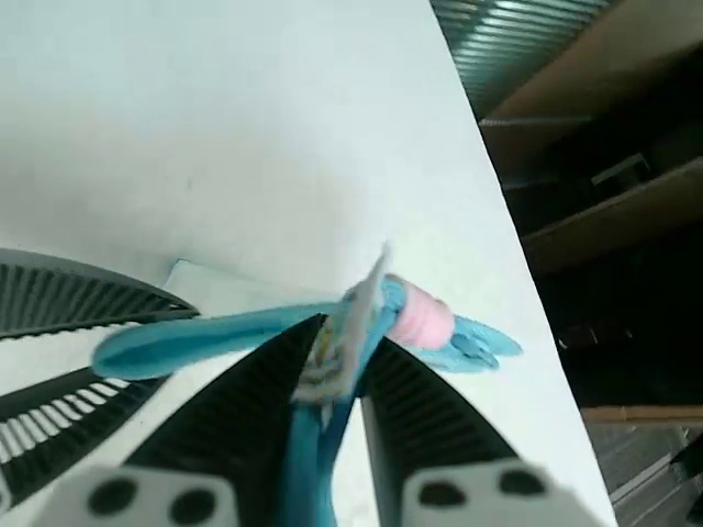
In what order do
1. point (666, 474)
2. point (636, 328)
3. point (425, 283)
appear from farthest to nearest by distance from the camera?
point (666, 474)
point (636, 328)
point (425, 283)

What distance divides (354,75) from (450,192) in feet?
0.479

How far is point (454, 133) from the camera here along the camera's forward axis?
1.698 feet

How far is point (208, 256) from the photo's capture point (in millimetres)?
352

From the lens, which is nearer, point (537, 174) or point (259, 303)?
point (259, 303)

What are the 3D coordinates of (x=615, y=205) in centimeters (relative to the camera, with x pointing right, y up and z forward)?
(69.2, 15.9, 136.0)

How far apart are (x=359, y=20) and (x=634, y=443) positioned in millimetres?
1862

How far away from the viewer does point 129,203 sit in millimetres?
337

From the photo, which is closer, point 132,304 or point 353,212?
point 132,304

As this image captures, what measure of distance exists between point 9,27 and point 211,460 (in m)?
0.381

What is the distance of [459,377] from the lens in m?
0.427

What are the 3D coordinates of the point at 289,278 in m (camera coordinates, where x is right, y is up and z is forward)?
(-0.056, -0.011, 0.377)

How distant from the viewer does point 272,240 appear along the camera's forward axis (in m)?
0.379

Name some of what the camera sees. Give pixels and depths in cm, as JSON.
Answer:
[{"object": "printed tag", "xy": [328, 357], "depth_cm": 12.2}]

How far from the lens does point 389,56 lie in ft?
1.656

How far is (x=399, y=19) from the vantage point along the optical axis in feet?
1.739

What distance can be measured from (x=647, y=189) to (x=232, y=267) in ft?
4.160

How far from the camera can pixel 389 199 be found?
17.63 inches
